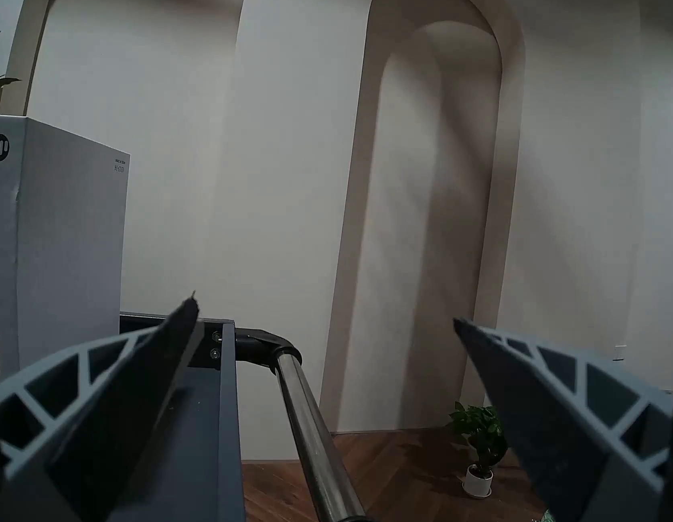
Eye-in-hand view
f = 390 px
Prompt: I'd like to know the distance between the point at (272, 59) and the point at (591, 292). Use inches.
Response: 77.6 inches

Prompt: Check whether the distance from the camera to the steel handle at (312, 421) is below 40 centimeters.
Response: Yes

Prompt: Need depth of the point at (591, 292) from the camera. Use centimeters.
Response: 200.8 centimeters

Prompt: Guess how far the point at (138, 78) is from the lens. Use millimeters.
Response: 1441 millimeters

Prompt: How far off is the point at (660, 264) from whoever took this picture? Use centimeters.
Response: 251.2 centimeters

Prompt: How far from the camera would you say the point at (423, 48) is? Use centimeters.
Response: 175.7 centimeters

